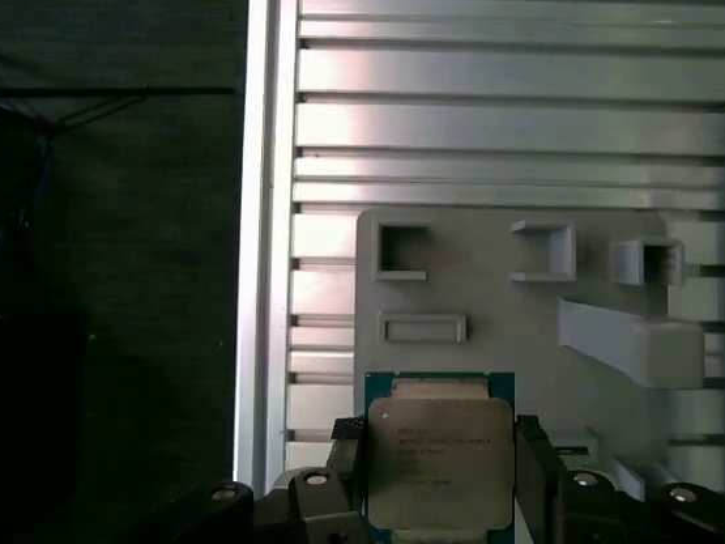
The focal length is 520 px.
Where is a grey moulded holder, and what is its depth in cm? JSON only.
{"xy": [643, 259], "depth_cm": 32.1}
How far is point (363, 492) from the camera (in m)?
0.148
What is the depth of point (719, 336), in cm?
36.5
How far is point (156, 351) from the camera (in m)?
1.190
